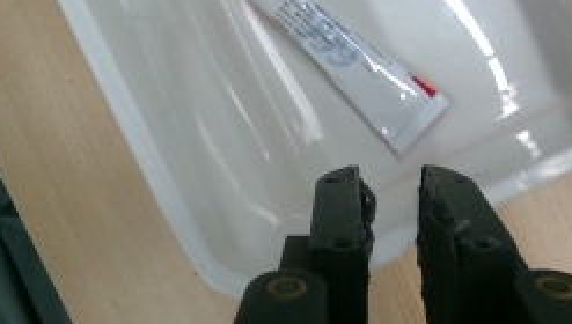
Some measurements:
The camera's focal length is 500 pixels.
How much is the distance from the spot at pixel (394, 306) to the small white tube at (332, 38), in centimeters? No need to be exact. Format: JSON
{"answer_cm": 14}
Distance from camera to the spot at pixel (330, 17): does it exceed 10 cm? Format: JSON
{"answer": true}
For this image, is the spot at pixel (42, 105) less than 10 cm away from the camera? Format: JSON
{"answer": false}
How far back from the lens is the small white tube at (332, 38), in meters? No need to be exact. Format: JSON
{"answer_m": 0.25}
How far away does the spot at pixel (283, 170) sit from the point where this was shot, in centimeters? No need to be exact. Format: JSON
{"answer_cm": 26}
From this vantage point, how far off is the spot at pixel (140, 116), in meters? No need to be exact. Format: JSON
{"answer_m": 0.14}
